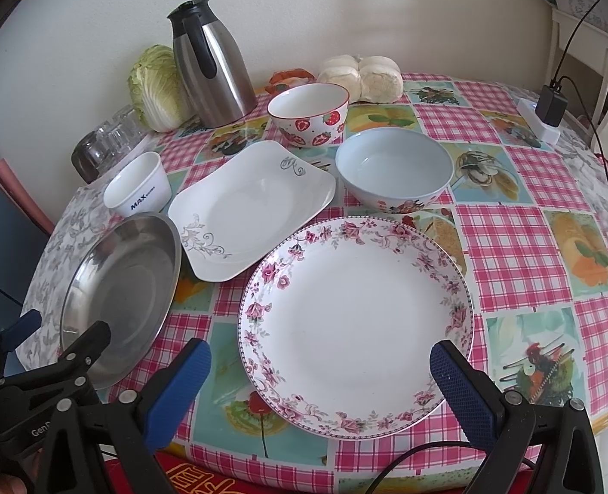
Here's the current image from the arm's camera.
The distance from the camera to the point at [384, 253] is 22.6 cm.
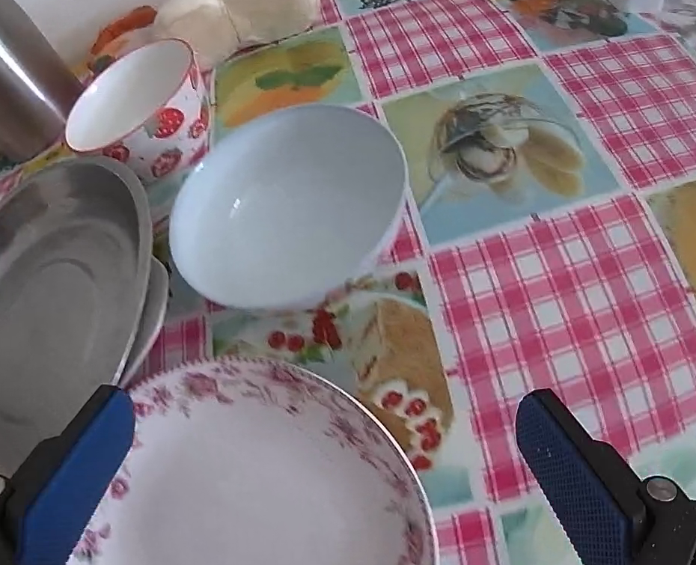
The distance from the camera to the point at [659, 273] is 18.9 cm.
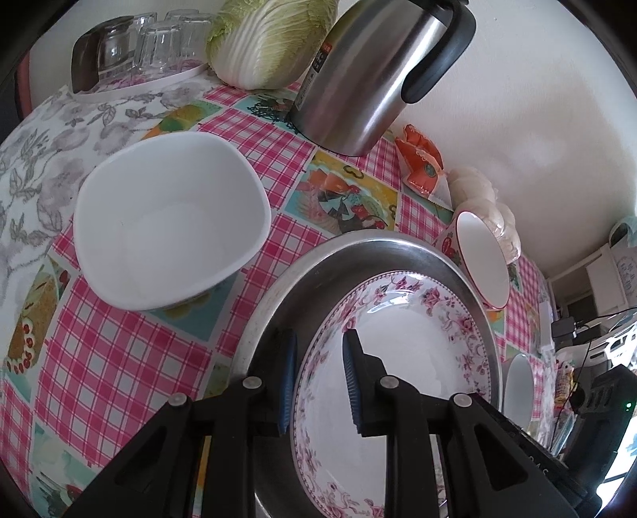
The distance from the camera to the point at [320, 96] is 22.1 cm.
